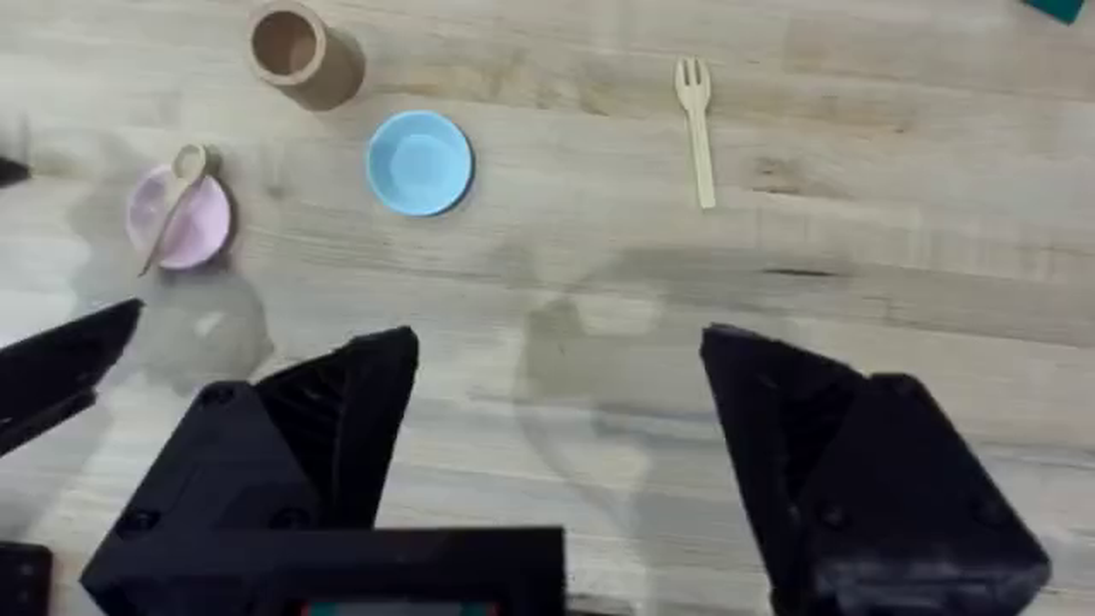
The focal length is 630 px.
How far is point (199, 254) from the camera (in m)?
0.475
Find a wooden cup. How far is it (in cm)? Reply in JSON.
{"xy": [305, 59], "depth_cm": 46.3}
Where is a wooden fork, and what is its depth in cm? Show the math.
Position in the image: (693, 76)
Endpoints: (689, 59), (708, 207)
Span in the image = √((708 − 689)² + (207 − 59)²) = 149 px
Physical span ≈ 11.4 cm
Distance = focal length × physical span ÷ span in the image = 630 × 11.4 ÷ 149 = 48.2 cm
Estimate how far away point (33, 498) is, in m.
0.492
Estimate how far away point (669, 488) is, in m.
0.486
